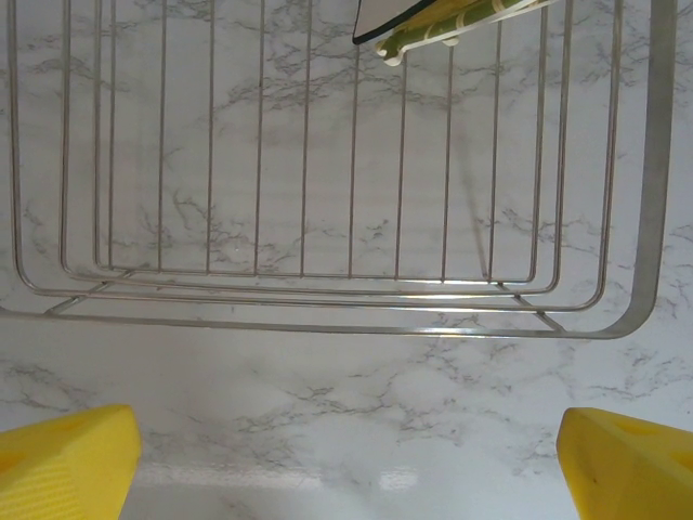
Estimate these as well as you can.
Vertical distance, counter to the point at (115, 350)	0.0 centimeters.
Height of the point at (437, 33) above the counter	6.8 centimeters.
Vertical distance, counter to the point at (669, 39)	10.7 centimeters.
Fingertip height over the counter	20.4 centimeters.
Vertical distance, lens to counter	29.6 centimeters.
